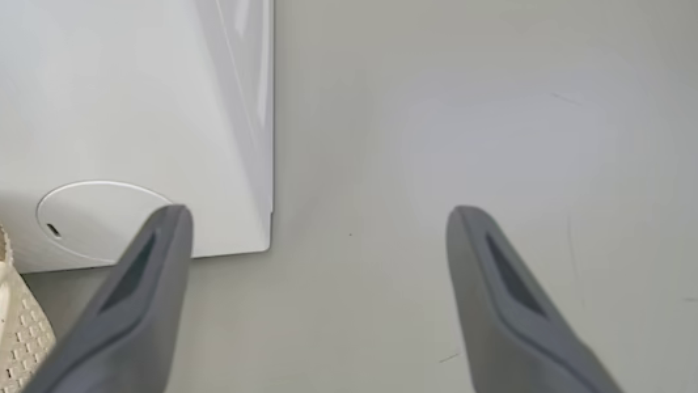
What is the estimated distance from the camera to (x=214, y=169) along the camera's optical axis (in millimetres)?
402

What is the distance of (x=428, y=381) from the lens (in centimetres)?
45.0

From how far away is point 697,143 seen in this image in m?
0.540

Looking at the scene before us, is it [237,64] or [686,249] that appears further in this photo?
[686,249]

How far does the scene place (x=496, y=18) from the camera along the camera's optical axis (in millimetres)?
644

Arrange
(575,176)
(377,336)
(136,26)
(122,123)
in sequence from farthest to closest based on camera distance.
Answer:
(575,176) → (377,336) → (122,123) → (136,26)

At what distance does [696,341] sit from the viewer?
452mm

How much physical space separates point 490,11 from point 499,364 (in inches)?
24.23

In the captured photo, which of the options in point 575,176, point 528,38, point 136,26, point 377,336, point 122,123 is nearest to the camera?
point 136,26

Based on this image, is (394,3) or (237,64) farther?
(394,3)

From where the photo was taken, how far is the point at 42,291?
19.88 inches

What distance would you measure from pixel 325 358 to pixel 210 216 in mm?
127

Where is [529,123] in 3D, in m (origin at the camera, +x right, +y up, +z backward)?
(0.156, 0.063, -0.566)

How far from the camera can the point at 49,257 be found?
474 millimetres

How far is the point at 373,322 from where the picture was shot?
1.560ft

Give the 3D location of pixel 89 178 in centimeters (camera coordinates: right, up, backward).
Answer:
(-16.4, 1.1, -39.9)

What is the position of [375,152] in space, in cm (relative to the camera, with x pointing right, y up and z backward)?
(2.3, 3.8, -56.0)

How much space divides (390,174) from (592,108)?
187mm

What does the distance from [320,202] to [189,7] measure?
259 mm

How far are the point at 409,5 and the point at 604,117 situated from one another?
0.748ft

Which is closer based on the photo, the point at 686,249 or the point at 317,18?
the point at 686,249

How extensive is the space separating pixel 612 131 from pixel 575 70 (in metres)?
0.076

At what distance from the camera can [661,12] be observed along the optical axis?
62.8cm
